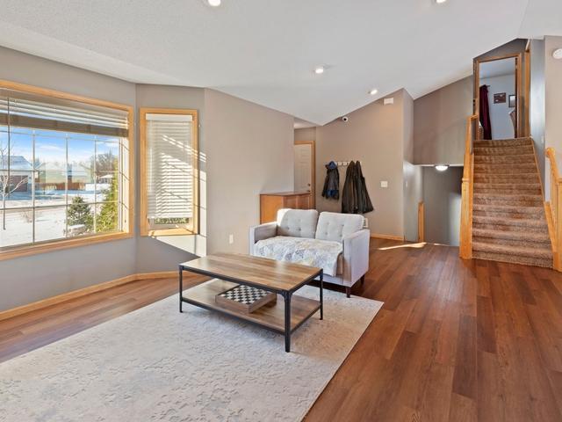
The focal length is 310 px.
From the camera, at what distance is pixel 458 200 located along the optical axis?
26.7 ft

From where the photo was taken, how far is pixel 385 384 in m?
1.87

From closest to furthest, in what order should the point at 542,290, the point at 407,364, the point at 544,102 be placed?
1. the point at 407,364
2. the point at 542,290
3. the point at 544,102

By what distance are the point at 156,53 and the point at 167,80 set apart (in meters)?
0.70

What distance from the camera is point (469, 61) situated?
18.8 ft

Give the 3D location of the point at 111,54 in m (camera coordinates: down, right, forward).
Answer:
(-1.45, -1.57, 2.86)

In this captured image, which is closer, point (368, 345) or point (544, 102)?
point (368, 345)

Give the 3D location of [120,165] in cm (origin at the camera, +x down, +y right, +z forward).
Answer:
(-55, -194, 373)

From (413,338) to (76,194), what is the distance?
3620mm

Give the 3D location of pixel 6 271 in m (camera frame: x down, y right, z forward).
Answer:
(0.55, -2.49, 2.79)

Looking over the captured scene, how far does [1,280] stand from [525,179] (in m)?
7.35

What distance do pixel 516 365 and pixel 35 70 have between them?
15.2 feet

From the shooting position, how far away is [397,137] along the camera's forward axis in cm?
623

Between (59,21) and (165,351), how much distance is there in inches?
101

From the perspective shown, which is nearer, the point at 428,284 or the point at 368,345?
the point at 368,345

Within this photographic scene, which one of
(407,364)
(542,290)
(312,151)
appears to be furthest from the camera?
(312,151)

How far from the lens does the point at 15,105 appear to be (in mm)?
2812

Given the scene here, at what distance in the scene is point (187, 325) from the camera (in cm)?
260

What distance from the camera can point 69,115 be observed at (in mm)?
3205

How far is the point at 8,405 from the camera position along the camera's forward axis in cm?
168

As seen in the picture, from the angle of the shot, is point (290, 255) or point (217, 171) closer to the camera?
point (290, 255)

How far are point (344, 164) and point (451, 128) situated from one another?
8.75ft

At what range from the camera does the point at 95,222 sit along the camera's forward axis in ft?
11.7
